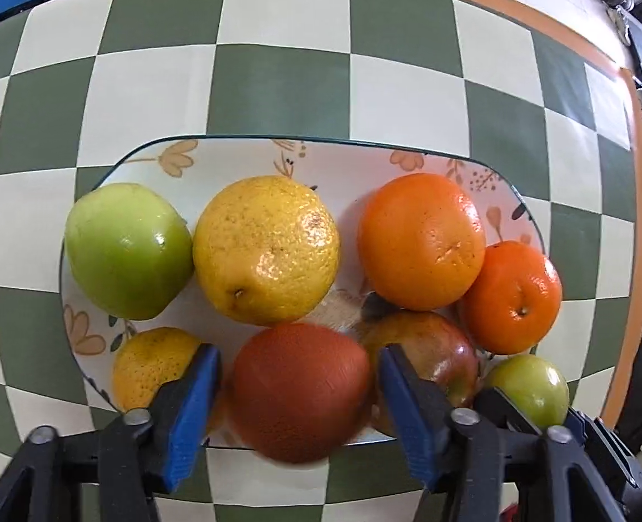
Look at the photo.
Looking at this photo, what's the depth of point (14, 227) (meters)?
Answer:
roughly 0.151 m
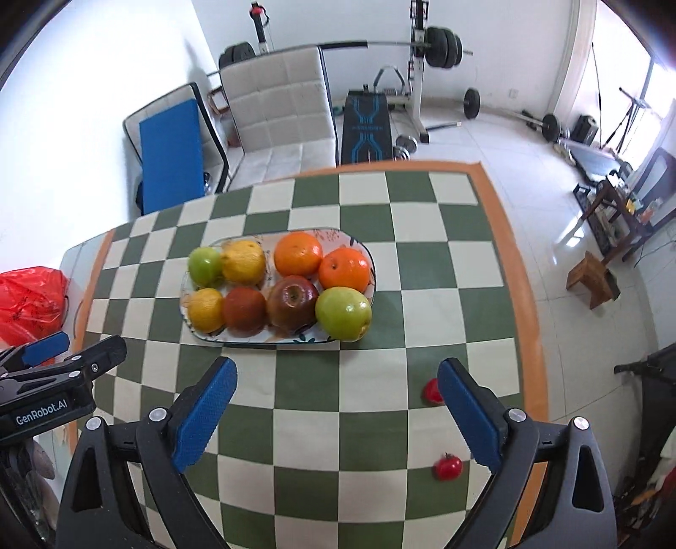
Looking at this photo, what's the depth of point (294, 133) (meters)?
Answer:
roughly 0.922 m
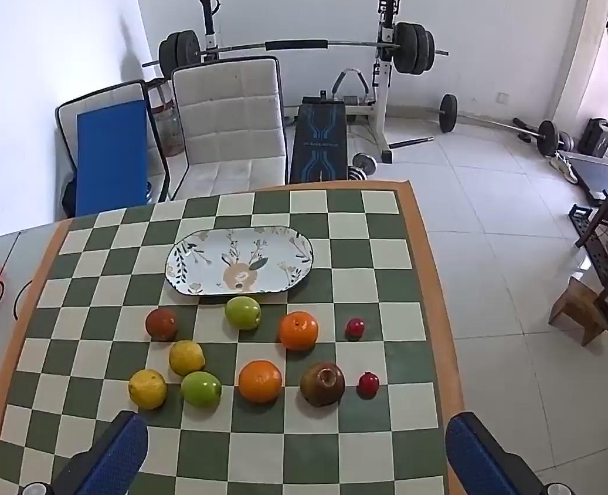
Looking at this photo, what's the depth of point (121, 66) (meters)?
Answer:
roughly 1.709 m
